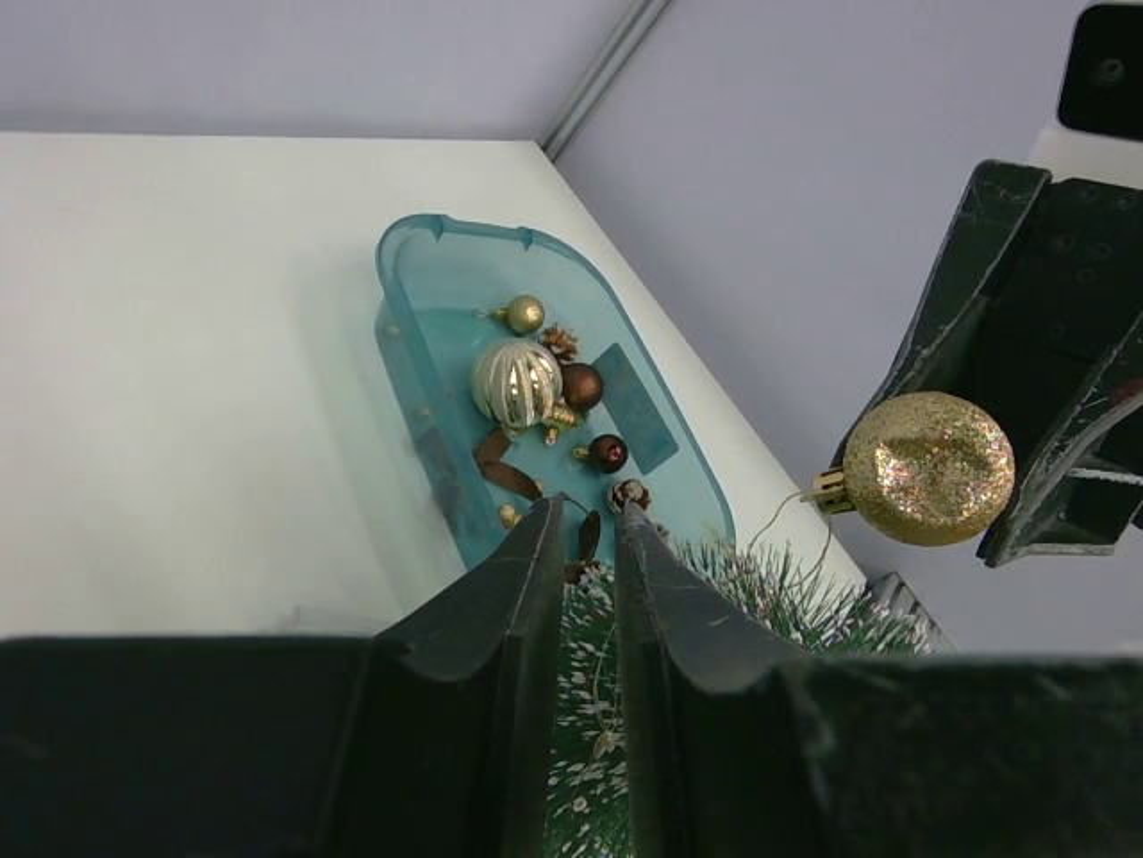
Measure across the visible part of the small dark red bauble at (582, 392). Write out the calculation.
Physical size ≈ 4.6 cm
Endpoints: (582, 363), (582, 412)
Size in pixels = 412 − 363 = 49 px
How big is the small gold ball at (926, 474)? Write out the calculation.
Physical size ≈ 3.5 cm
Endpoints: (902, 540), (955, 397)
Size in pixels = √((955 − 902)² + (540 − 397)²) = 153 px
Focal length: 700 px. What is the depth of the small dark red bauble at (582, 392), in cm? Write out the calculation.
Distance = focal length × physical size ÷ size in pixels = 700 × 4.6 ÷ 49 = 65.7 cm
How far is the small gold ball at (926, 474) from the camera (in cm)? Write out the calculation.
Distance = focal length × physical size ÷ size in pixels = 700 × 3.5 ÷ 153 = 16.0 cm
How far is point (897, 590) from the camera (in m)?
0.859
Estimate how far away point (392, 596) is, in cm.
47.0
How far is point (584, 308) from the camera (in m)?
0.687
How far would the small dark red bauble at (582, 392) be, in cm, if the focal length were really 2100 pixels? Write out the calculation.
Distance = focal length × physical size ÷ size in pixels = 2100 × 4.6 ÷ 49 = 197.1 cm
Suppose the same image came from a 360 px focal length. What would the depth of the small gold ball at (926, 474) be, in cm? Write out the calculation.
Distance = focal length × physical size ÷ size in pixels = 360 × 3.5 ÷ 153 = 8.2 cm
